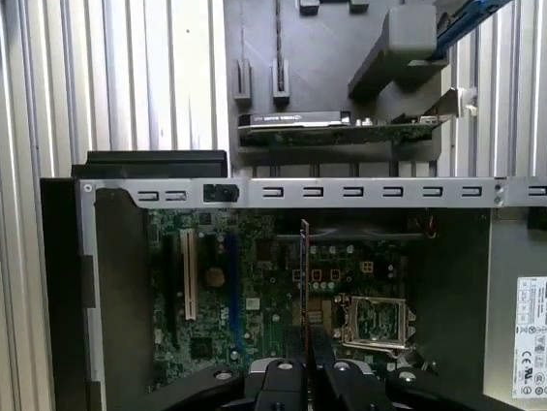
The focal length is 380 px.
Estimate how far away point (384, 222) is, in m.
0.231
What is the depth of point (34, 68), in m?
0.365
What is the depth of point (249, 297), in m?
0.379
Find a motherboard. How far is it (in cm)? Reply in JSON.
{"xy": [226, 279], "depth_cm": 37.6}
